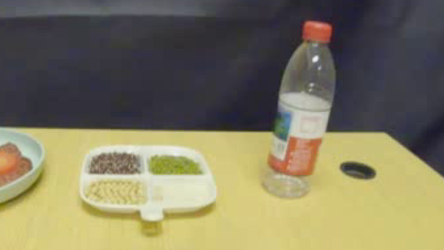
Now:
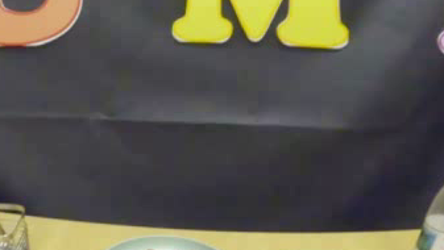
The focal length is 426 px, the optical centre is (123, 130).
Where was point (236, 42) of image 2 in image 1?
out of view
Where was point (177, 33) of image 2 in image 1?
out of view
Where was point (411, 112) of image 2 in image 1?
[287, 5]
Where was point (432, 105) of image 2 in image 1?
out of view
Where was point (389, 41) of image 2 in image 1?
out of view
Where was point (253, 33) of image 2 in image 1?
out of view
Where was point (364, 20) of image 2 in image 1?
out of view
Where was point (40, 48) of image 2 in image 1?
out of view
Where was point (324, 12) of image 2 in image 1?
out of view
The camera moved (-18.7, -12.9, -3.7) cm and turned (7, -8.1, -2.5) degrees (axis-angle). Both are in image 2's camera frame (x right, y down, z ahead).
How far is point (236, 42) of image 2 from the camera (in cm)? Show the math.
Same point in image 1: out of view, so can't triangulate
Estimated depth ≈ 78.3 cm
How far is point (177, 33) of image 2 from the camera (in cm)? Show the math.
Same point in image 1: out of view, so can't triangulate
Estimated depth ≈ 79.0 cm
